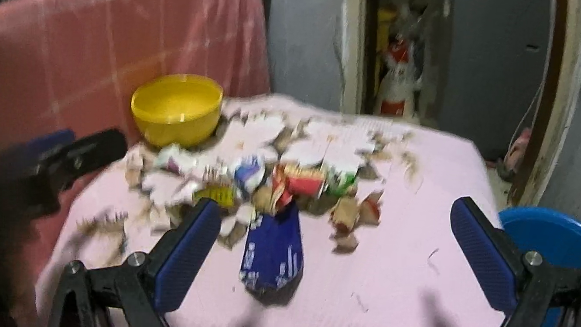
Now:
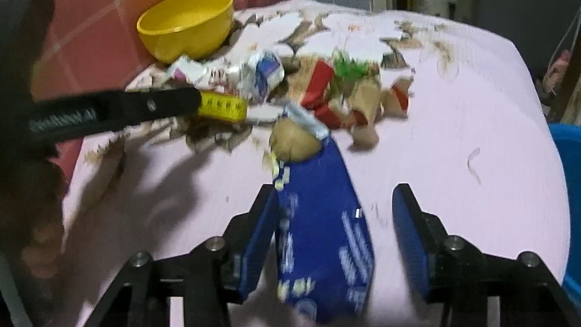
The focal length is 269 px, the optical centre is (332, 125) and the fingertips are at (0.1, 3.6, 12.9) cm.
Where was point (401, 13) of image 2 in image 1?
[373, 121]
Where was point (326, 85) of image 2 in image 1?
[312, 197]
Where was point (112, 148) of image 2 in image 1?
[108, 224]
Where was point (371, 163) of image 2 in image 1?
[351, 263]
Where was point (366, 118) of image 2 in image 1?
[348, 228]
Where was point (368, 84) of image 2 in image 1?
[348, 200]
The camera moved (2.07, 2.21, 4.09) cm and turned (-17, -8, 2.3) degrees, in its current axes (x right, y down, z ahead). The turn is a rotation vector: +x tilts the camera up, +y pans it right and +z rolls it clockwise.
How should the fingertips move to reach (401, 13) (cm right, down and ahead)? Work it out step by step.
Same point in image 1: (373, 121)
Lens distortion: too large to triangulate
Depth ≈ 30.9 cm
Right of the camera ≈ 8.7 cm
Down from the camera ≈ -14.0 cm
From the fingertips = (right, down, depth) − fingertips = (8.7, -14.0, 30.9) − (0.1, 3.6, 12.9) = (8.6, -17.6, 18.0) cm
Between the fingers? no
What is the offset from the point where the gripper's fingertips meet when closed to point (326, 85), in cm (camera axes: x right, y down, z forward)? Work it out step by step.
Same point in image 1: (312, 197)
Lens distortion: too large to triangulate
Depth ≈ 19.4 cm
Right of the camera = (x − centre x) × depth / focal length = (326 − 332) × 19.4 / 269 = -0.4 cm
Down from the camera = (y − centre y) × depth / focal length = (85 − 125) × 19.4 / 269 = -2.9 cm
From the fingertips = (right, down, depth) − fingertips = (-0.4, -2.9, 19.4) − (0.1, 3.6, 12.9) = (-0.5, -6.5, 6.5) cm
Between the fingers? no
